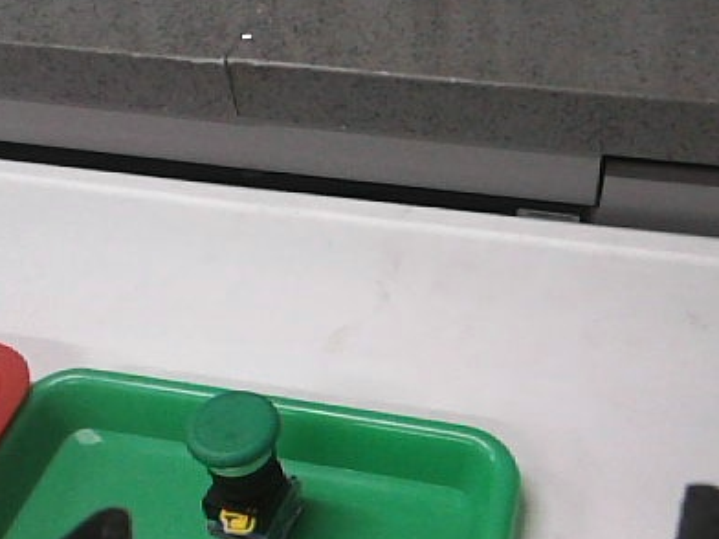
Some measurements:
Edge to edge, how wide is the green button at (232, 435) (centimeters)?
3.6 cm.
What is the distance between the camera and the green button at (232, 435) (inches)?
14.4 in.
